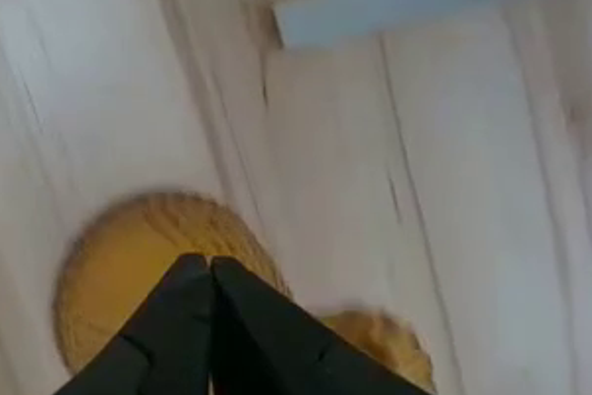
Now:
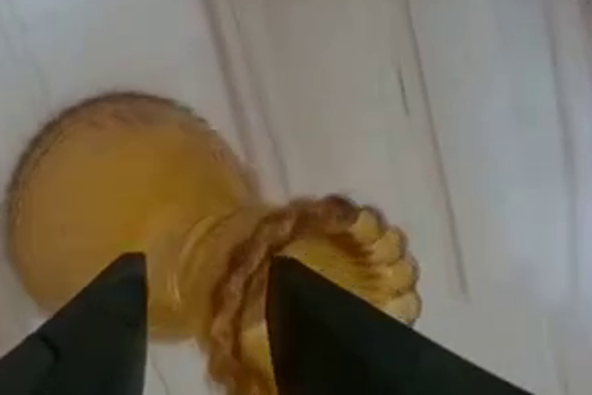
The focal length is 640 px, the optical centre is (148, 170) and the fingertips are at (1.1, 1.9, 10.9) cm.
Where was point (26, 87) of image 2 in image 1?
[41, 203]
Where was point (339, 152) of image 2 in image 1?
[341, 258]
